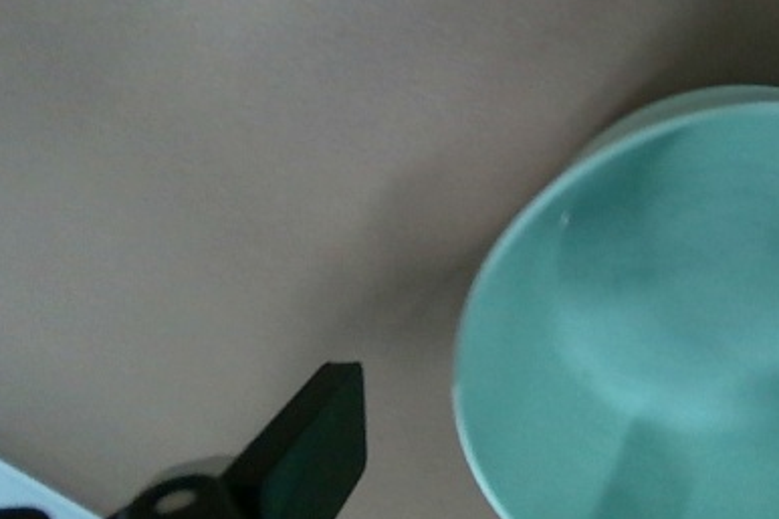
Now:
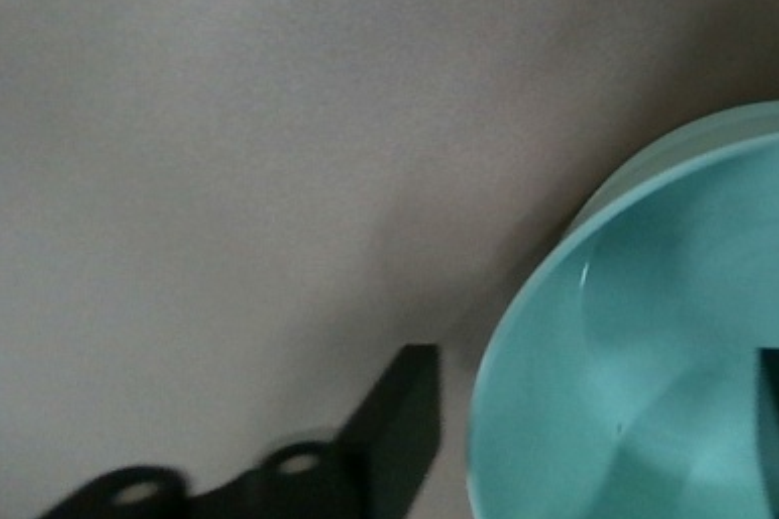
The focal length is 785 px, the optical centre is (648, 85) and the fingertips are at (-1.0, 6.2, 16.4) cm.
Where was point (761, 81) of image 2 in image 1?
[722, 65]
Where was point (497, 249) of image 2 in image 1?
[484, 209]
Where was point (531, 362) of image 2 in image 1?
[510, 312]
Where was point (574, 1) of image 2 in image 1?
out of view
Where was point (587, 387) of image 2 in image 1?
[559, 338]
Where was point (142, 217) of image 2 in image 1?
[166, 176]
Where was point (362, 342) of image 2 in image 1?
[360, 294]
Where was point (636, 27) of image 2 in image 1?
[613, 15]
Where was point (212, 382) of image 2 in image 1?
[225, 332]
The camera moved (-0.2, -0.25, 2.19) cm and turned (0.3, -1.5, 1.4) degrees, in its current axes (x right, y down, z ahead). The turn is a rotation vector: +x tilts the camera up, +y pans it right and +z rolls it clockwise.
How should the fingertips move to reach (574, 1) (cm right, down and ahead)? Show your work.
Match in image 1: out of view, so can't triangulate
Depth ≈ 14.8 cm
Right of the camera = (x - centre x) * depth / focal length = (574 - 648) * 14.8 / 785 = -1.4 cm
Down from the camera = (y - centre y) * depth / focal length = (1 - 85) * 14.8 / 785 = -1.6 cm
Offset = (right, down, depth) - fingertips = (-1.4, -1.6, 14.8) - (-1.0, 6.2, 16.4) = (-0.4, -7.8, -1.6) cm
Would the fingertips close on that exact spot? no
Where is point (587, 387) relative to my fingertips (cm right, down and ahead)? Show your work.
Match in image 1: (559, 338)
Lens distortion: small
Without the rotation = (559, 338) rotated by (-0.3, 1.5, -1.4) degrees = (586, 344)
Shift in y = 344 - 387 = -43 px
Pixels from centre = 344 - 85 = 259 px
Depth = (focal length * move down - pixels from centre * move ahead) / shift = (785 * (-0.25) - 259 * 2.19) / (-43) = (-196.25 - 567.21) / (-43) = -763.46 / (-43) = 17.8 cm
Right of the camera = (x - centre x) * depth / focal length = (587 - 648) * 17.8 / 785 = -1.4 cm
Down from the camera = (y - centre y) * depth / focal length = (387 - 85) * 17.8 / 785 = 6.8 cm
Offset = (right, down, depth) - fingertips = (-1.4, 6.8, 17.8) - (-1.0, 6.2, 16.4) = (-0.4, 0.6, 1.4) cm
Would the fingertips close on that exact spot? maybe
